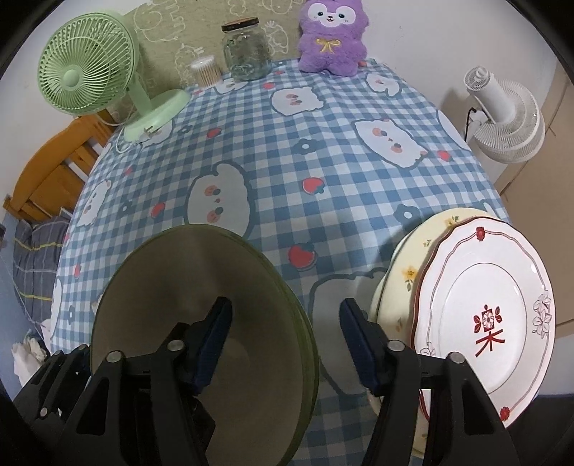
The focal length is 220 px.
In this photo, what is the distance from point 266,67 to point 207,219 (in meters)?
0.362

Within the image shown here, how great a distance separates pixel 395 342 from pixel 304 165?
20.5 cm

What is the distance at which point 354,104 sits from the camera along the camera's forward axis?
277 mm

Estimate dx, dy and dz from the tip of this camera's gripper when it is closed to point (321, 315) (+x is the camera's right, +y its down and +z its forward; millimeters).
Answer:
(27, 19, 38)

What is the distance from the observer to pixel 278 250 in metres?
0.195

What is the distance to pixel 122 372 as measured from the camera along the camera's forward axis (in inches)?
2.14

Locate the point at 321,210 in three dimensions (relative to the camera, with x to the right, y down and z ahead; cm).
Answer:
(3.4, -3.4, 20.6)

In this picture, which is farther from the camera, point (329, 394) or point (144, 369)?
point (329, 394)

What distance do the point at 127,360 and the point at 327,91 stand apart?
0.401 metres

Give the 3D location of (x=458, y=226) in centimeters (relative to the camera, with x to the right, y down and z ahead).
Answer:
(13.2, -1.5, 13.0)

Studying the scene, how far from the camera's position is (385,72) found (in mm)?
326

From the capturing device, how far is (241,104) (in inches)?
12.35

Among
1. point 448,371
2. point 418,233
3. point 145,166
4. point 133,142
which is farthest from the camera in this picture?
point 133,142

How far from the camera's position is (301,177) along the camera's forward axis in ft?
0.740

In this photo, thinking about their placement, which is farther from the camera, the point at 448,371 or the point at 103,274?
the point at 103,274

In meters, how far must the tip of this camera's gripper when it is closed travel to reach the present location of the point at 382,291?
0.062

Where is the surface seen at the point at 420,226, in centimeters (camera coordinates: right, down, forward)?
(10.1, -1.5, 14.3)

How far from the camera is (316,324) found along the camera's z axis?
0.165 m

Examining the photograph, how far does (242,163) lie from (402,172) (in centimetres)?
18.6

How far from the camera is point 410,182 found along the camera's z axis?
20.7cm

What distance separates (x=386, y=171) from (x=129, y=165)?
0.395 metres

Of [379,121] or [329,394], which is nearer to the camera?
[329,394]

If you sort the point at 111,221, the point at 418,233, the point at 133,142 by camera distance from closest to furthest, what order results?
the point at 418,233 → the point at 111,221 → the point at 133,142

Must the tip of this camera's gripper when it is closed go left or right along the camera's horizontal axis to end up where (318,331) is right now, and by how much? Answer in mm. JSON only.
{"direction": "right", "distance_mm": 25}

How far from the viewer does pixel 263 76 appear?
1.158 feet

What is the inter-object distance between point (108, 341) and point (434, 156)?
371mm

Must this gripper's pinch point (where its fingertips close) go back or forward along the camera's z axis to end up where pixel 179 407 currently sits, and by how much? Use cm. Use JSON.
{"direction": "back", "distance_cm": 8.4}
